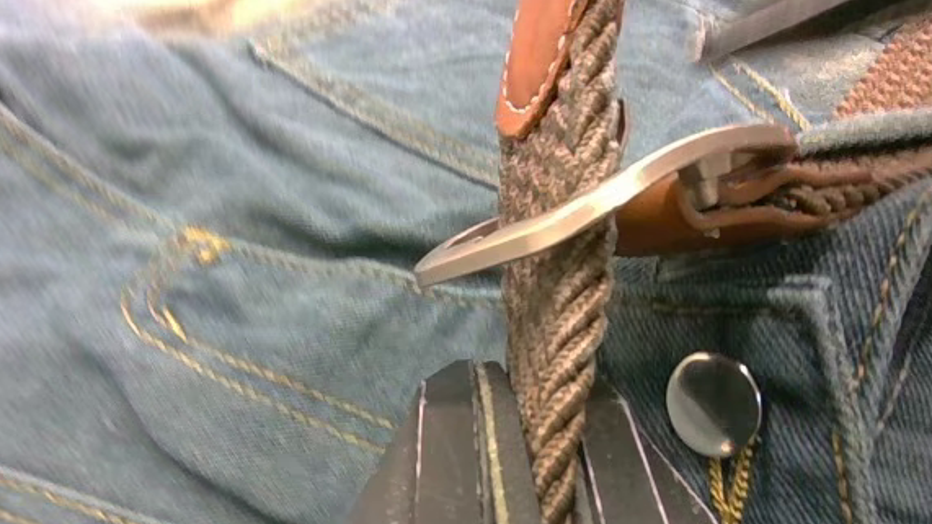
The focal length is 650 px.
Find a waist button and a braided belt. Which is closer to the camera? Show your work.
Waist button: pixel (714, 404), depth ≈ 9.3 cm
Braided belt: pixel (555, 284), depth ≈ 7.1 cm
Comparison: 7.1 < 9.3
Answer: braided belt
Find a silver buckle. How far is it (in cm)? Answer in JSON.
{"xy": [601, 203], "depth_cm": 6.6}
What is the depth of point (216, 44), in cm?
25.6
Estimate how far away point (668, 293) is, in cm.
10.3
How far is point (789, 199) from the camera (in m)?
0.085
